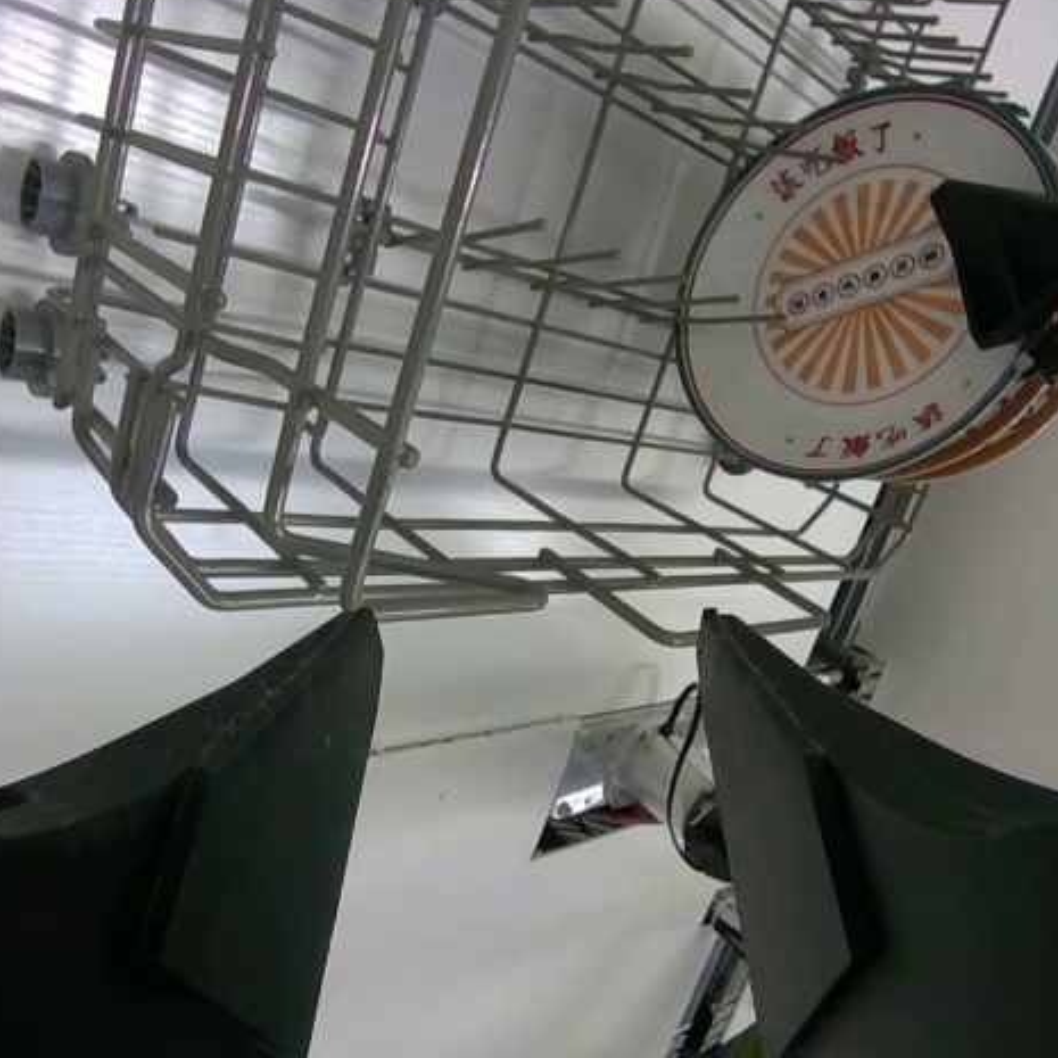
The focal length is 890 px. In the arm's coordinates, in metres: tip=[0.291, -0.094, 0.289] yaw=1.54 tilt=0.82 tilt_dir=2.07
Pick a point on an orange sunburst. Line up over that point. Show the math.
Orange sunburst: pixel (863, 285)
Where the gripper would land: (366, 515)
Gap right in the image ≈ 0.342 m
Gap up in the image ≈ -0.026 m, ignoring height (the point only appears above the landing spot because of the viewpoint)
Image right, in the arm's axes = (cos(yaw), sin(yaw)) = (cos(1.54), sin(1.54)) = (0.031, 1.000)
Image up, in the arm's axes = (-sin(yaw), cos(yaw)) = (-1.000, 0.031)
Move = gap right × image right + gap up × image up = 0.342 × (0.031, 1.000) + (-0.026) × (-1.000, 0.031) = (0.037, 0.341) m
Goal = tip + move = (0.291, -0.094) + (0.037, 0.341) = (0.328, 0.247) m
Length of the move = √(0.037² + 0.341²) = 0.343 m
Lined up to begin with (within 0.02 m)? 0.343 ≥ 0.02, so no
